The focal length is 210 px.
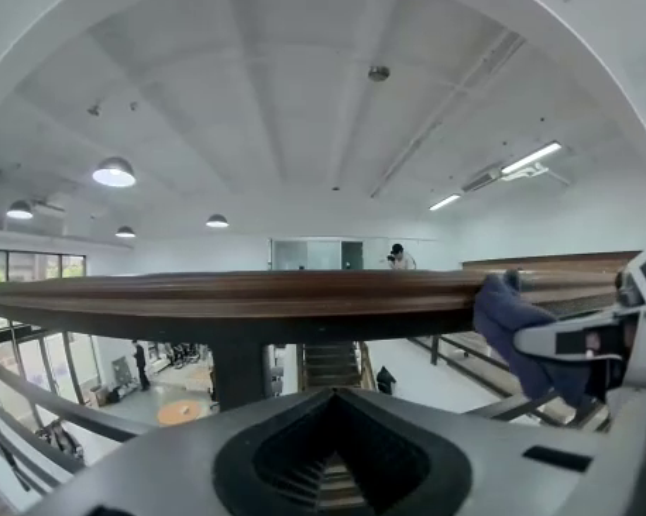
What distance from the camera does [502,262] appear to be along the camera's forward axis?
4.51 m

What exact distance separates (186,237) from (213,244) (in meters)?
0.95

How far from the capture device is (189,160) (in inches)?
167.08

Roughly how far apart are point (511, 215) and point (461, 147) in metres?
2.40

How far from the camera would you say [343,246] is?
828.9cm

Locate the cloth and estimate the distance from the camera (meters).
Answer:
(508, 333), 0.165 meters

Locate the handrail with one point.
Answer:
(232, 299)

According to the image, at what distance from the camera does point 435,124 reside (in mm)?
2994

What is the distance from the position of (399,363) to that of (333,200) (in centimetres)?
512.9

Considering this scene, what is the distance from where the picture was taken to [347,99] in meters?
2.93

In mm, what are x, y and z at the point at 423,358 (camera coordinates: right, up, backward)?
(1101, -1087, -2021)

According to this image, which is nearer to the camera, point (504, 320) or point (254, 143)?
point (504, 320)

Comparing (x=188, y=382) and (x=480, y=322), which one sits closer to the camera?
(x=480, y=322)

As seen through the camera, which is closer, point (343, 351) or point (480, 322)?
point (480, 322)

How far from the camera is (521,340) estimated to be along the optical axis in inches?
5.88

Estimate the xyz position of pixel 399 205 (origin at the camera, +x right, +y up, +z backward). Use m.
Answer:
(2.452, 1.743, -6.612)

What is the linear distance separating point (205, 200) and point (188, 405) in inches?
220.36

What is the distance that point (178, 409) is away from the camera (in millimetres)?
3596

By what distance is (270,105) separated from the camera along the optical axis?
3.07 metres
